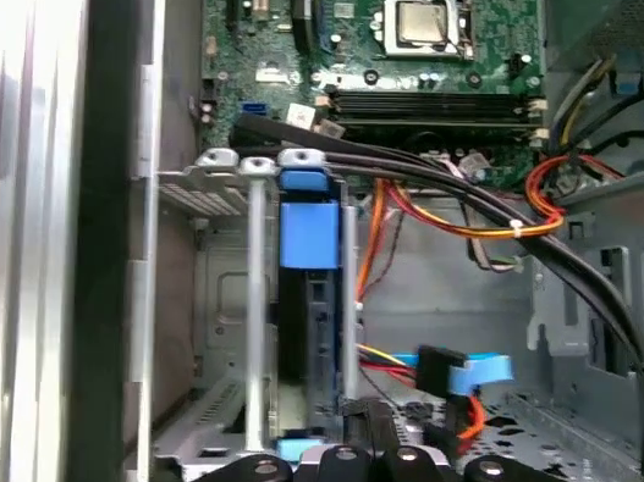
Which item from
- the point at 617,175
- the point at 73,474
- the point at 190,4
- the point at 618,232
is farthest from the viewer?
the point at 190,4

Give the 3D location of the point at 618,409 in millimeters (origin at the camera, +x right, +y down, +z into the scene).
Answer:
(162, 92, 257)

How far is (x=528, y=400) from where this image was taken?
0.335 m

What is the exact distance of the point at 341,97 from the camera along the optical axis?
33.4 cm

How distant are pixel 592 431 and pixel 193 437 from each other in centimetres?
22.2

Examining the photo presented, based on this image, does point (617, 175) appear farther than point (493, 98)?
No

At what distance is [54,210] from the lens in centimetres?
35.4

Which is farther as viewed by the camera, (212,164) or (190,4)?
(190,4)

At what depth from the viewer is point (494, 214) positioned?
0.267m

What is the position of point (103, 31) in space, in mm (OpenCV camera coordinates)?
(-83, -79, 182)

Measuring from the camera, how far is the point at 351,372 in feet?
0.656

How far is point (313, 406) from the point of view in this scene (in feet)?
0.629

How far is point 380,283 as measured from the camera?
0.347 metres

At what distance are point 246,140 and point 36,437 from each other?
25.5cm

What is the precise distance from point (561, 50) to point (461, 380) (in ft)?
0.959

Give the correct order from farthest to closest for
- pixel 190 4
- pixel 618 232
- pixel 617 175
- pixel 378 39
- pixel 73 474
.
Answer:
1. pixel 378 39
2. pixel 190 4
3. pixel 617 175
4. pixel 618 232
5. pixel 73 474

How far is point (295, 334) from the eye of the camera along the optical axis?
194 millimetres

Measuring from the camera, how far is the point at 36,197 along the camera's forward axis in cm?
35.5

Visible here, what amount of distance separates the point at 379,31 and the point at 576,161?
16.3cm

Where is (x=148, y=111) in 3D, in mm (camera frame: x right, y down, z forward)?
(-66, -50, 186)

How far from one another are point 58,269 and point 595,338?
1.239ft

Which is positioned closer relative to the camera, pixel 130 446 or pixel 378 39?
pixel 130 446

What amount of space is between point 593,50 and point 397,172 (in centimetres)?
17.7
